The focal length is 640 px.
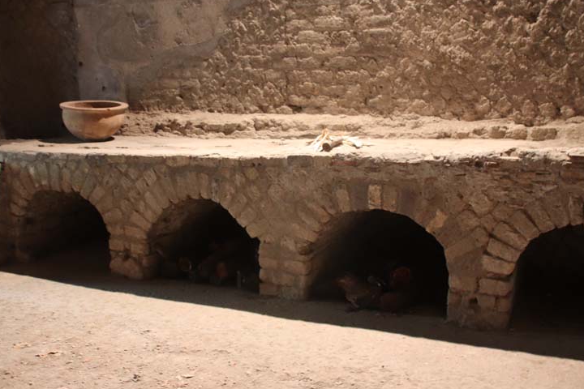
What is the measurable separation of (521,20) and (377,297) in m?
2.91

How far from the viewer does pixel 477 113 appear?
20.6ft

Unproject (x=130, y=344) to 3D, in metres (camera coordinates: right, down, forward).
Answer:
(-1.20, 1.12, 4.85)

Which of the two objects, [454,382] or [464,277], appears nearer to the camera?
[454,382]

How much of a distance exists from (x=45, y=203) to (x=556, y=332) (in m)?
5.27

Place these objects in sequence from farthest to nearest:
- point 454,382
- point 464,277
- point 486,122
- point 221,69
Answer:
point 221,69
point 486,122
point 464,277
point 454,382

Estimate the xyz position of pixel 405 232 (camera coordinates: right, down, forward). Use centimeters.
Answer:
(122, 41, 695)

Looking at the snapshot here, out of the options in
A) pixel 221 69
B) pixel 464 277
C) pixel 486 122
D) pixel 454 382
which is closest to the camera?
pixel 454 382

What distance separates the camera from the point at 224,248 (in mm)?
6675

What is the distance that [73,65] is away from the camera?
8.22 m

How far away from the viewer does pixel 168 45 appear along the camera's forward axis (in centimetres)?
772

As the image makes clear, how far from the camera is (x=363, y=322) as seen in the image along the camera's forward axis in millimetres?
5218

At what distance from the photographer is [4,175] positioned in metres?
6.81

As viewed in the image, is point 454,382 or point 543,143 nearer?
point 454,382

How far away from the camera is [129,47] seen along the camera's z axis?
7.92 metres

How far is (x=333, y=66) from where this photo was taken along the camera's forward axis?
22.7ft

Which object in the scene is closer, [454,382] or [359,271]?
[454,382]

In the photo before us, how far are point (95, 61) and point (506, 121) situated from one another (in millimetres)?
5037

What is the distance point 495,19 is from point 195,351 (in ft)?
13.4

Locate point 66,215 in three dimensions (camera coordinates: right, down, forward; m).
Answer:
(-2.58, 0.24, 7.47)

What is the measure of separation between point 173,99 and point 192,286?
2.63 metres

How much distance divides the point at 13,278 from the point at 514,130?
5113 millimetres

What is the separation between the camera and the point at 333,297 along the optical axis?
5.84m
